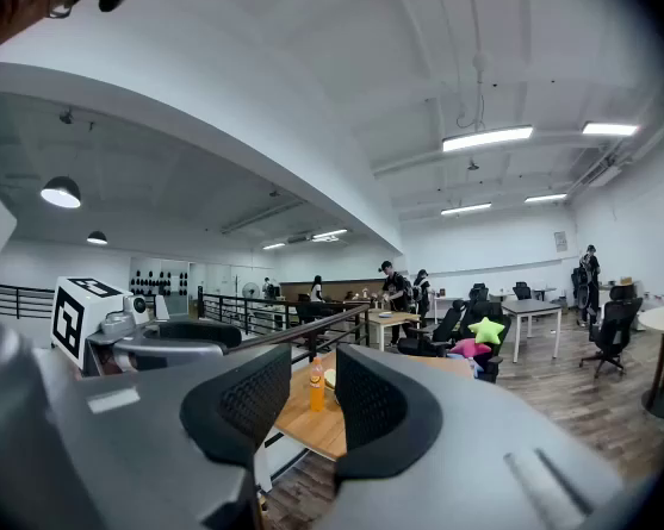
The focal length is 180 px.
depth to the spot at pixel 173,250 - 453.6 cm
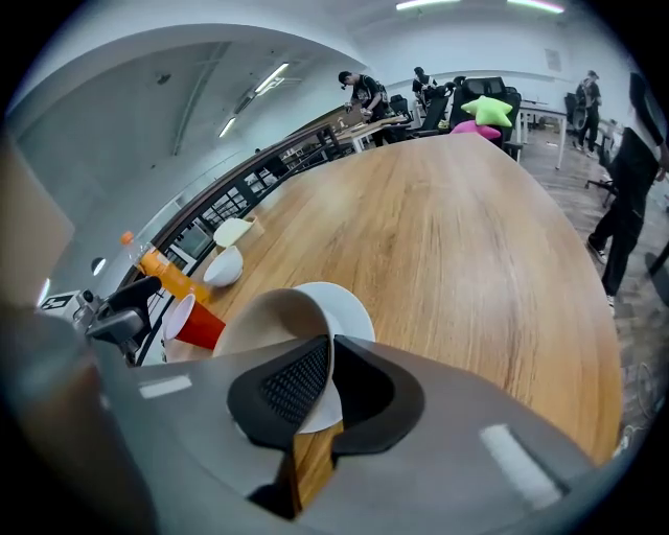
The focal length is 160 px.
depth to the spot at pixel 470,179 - 21.5 cm
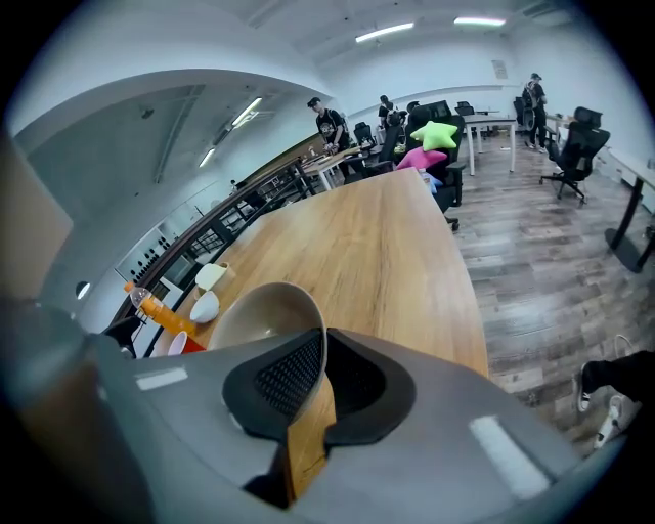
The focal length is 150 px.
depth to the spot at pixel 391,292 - 22.3 cm
